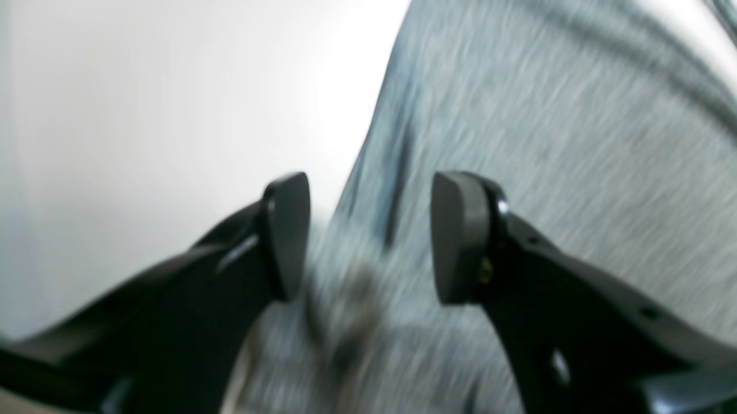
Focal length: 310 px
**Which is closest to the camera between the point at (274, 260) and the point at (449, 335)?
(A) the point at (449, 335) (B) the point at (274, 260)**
(B) the point at (274, 260)

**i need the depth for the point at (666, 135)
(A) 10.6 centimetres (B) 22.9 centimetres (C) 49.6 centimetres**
(B) 22.9 centimetres

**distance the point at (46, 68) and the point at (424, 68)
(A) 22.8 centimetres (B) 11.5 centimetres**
(A) 22.8 centimetres

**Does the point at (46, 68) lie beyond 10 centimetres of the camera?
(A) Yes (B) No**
(A) Yes

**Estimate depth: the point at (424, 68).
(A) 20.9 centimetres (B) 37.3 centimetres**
(A) 20.9 centimetres

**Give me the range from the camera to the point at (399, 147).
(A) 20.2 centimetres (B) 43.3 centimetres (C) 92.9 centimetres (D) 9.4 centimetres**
(A) 20.2 centimetres

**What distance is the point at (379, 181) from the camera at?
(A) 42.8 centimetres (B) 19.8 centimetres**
(B) 19.8 centimetres

